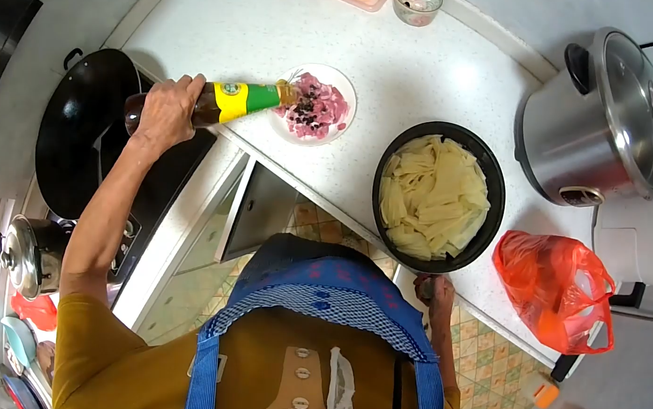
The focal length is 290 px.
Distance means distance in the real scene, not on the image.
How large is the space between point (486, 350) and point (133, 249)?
64.66 inches

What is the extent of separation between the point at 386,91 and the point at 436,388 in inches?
20.80

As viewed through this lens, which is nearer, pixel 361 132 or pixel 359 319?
pixel 359 319

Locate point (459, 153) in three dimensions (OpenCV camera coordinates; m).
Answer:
(0.235, -0.083, 0.464)

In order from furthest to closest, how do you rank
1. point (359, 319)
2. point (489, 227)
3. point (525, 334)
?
point (525, 334), point (489, 227), point (359, 319)

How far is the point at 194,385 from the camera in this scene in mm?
172

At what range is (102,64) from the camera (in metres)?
0.495

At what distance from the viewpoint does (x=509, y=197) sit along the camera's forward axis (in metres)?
0.523

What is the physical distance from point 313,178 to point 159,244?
1.388 ft

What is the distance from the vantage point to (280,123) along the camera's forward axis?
0.550 metres

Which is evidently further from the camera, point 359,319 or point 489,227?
point 489,227

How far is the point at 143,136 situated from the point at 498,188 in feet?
1.746

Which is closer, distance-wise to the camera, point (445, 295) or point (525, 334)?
point (445, 295)

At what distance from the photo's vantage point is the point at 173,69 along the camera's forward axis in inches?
23.51

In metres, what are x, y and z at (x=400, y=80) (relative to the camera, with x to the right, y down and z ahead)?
(0.160, -0.255, 0.552)

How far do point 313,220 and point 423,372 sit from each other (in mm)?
1153

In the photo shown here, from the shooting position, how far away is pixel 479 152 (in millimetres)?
439

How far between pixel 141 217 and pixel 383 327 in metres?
0.650

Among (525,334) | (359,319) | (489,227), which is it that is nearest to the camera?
(359,319)

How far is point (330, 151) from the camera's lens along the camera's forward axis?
1.817ft

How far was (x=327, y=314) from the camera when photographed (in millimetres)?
236

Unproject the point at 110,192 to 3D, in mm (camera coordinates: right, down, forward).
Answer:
(-264, -9, 283)

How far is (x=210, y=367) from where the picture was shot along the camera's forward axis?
7.48 inches
